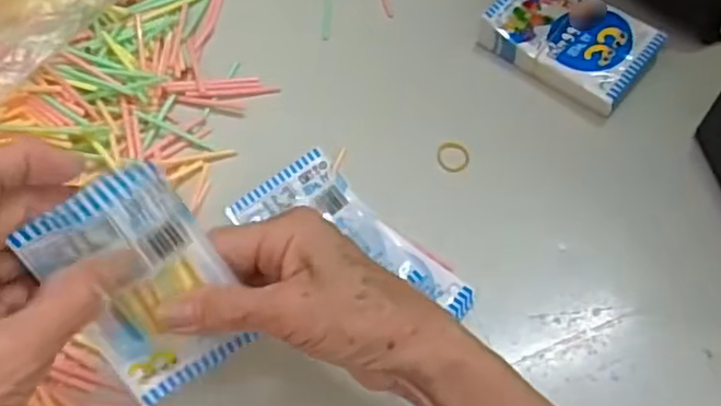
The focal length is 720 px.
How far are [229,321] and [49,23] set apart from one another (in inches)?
10.21

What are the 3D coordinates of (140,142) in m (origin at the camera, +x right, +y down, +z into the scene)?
(-0.141, -0.039, 0.470)

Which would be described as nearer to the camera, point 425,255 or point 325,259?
point 325,259

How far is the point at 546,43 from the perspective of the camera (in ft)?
1.52

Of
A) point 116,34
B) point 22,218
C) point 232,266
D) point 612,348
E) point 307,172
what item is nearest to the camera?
point 22,218

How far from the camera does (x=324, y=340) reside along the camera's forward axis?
29.9 centimetres

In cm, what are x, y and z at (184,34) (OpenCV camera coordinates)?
(-12.4, -11.9, 50.9)

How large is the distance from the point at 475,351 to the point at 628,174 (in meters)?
0.19

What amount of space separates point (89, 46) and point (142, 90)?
0.06m

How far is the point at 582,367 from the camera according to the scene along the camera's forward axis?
0.39 meters

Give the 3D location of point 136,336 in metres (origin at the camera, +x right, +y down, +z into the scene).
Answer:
(-0.099, 0.059, 0.329)

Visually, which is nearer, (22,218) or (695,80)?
(22,218)

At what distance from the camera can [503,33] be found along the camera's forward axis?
0.47 meters

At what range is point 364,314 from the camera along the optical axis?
0.976 feet

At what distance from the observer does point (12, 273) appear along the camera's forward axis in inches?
11.66

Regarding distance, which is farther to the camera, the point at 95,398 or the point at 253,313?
the point at 95,398

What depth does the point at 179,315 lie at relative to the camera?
1.036 feet

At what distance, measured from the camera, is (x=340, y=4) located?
0.52 meters

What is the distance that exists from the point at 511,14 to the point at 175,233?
10.96 inches

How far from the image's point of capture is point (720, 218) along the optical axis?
1.350ft

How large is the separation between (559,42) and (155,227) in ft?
0.96

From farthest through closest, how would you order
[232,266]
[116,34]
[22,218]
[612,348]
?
1. [116,34]
2. [612,348]
3. [232,266]
4. [22,218]

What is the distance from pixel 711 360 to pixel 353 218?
0.22 m
